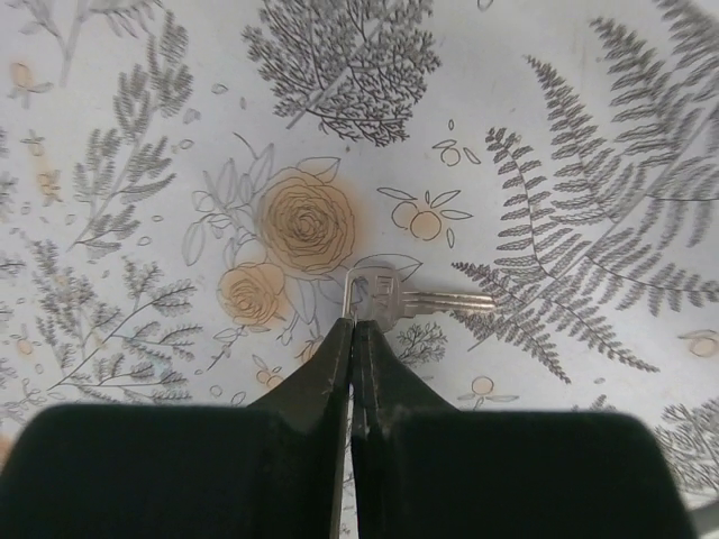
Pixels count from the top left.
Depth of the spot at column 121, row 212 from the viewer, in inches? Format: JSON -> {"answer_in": 7.1}
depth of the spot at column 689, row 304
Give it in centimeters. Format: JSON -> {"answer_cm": 13.9}
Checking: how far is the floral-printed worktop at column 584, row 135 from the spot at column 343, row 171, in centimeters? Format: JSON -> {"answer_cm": 7.6}
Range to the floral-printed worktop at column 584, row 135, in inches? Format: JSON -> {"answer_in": 5.1}
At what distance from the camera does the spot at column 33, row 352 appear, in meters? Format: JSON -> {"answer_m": 0.223}
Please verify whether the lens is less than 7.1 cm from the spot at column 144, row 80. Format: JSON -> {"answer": false}
